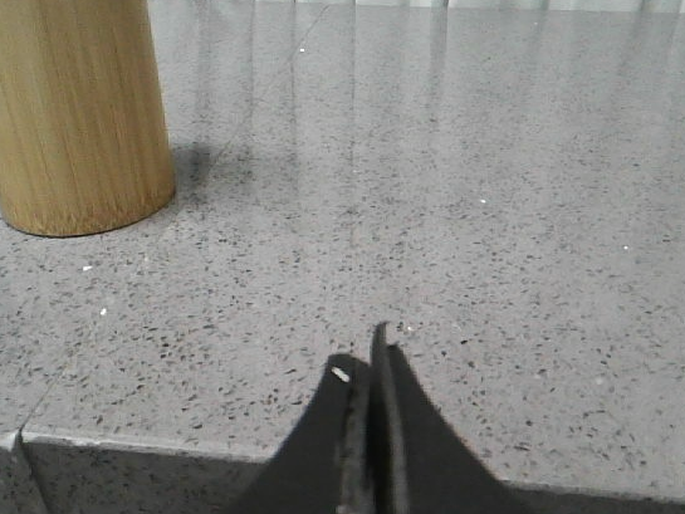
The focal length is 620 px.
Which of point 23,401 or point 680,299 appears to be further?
point 680,299

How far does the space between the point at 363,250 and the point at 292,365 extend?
7.6 centimetres

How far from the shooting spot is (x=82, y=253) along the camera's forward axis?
272 mm

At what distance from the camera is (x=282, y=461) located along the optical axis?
7.9 cm

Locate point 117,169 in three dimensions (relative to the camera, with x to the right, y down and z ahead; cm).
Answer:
(-9.9, -3.9, 27.6)

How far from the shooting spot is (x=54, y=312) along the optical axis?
0.781ft

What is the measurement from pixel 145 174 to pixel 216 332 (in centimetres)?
10.0

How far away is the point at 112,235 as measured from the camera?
28.4 centimetres

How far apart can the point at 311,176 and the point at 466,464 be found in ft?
0.882

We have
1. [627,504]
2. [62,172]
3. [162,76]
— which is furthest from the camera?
[162,76]

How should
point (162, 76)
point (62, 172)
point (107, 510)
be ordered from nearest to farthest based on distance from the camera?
point (107, 510) → point (62, 172) → point (162, 76)

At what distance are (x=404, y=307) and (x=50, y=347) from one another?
0.127 meters

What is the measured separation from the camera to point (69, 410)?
198 millimetres

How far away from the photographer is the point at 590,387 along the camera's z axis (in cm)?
20.3

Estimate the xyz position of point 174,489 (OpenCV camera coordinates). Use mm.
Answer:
(-50, 69, 191)

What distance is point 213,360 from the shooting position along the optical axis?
0.216 metres

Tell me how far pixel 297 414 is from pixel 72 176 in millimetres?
151

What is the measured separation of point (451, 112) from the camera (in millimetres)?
418

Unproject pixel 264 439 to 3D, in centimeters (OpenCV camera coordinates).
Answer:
(-2.3, 5.4, 18.7)

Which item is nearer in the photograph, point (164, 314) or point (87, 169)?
point (164, 314)

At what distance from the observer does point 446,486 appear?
72mm

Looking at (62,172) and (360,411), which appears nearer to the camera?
(360,411)

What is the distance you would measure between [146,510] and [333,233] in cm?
13.8
